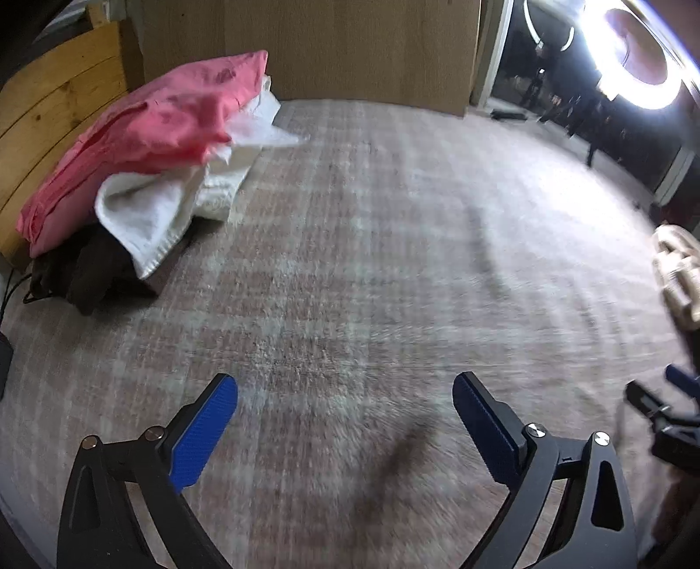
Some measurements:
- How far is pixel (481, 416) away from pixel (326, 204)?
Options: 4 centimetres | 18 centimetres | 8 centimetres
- 18 centimetres
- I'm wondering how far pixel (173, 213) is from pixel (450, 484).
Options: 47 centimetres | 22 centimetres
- 22 centimetres
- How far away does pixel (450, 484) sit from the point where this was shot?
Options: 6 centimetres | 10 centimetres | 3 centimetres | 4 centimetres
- 10 centimetres
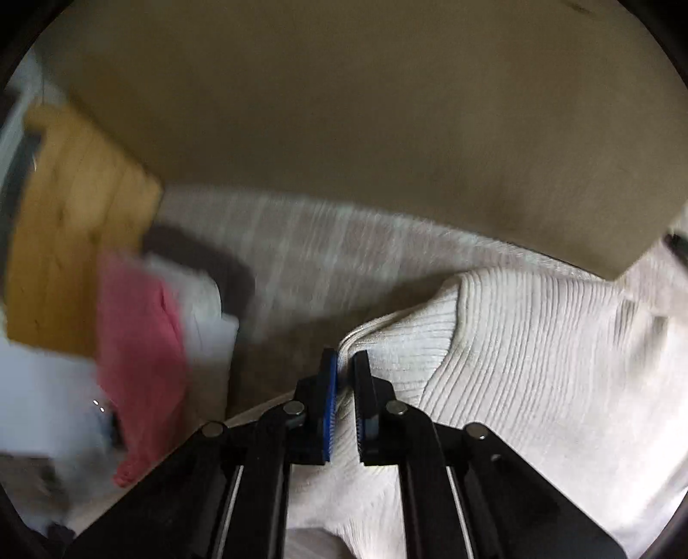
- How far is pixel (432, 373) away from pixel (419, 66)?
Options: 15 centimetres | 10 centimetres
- 15 centimetres
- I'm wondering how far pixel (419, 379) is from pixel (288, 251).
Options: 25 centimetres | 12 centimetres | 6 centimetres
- 12 centimetres
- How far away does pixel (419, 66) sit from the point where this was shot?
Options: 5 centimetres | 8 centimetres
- 8 centimetres
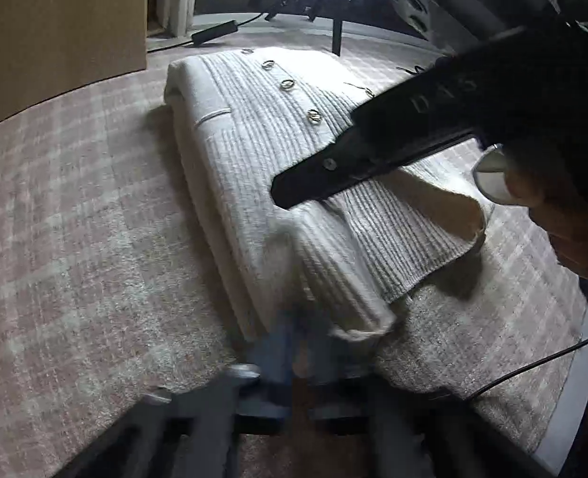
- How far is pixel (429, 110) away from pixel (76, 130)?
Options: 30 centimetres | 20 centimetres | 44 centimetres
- 30 centimetres
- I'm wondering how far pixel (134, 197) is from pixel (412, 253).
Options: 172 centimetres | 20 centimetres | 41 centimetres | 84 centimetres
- 20 centimetres
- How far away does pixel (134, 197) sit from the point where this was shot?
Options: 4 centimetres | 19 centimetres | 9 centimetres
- 19 centimetres
